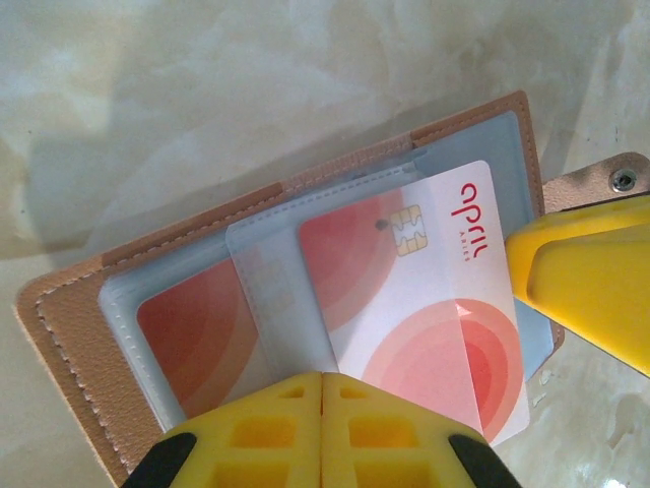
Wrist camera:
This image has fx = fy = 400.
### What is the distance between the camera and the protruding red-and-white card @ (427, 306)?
around 10.2 cm

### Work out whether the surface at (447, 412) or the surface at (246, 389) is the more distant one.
the surface at (447, 412)

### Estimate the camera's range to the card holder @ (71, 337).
around 7.6 cm

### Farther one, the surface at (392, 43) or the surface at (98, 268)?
the surface at (392, 43)

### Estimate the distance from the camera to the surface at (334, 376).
around 8.7 cm

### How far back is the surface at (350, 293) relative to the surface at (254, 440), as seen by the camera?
around 2.4 cm

